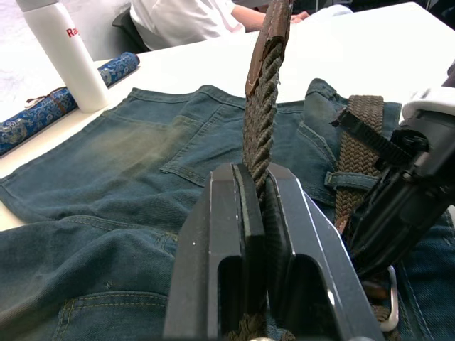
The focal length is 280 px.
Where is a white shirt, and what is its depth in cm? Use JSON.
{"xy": [166, 23], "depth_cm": 79.6}
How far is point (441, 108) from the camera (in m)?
0.144
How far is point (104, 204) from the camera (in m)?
0.276
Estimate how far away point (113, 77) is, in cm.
59.2
